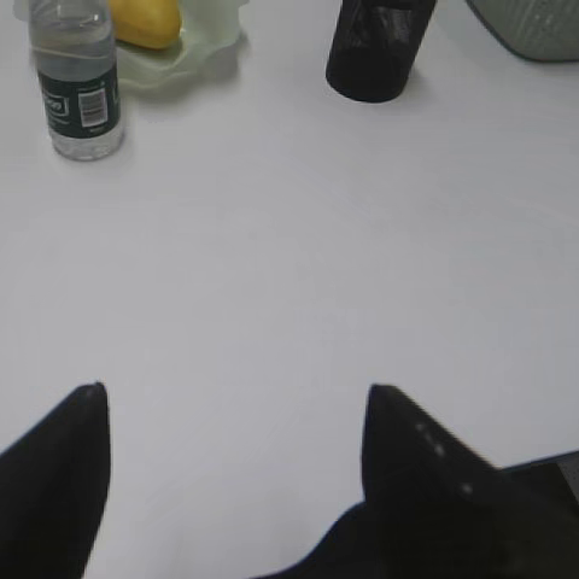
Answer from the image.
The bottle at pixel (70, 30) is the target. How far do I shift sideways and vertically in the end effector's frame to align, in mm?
104 millimeters to the left, 78 millimeters up
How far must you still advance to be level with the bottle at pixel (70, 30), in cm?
approx. 31.8 centimeters
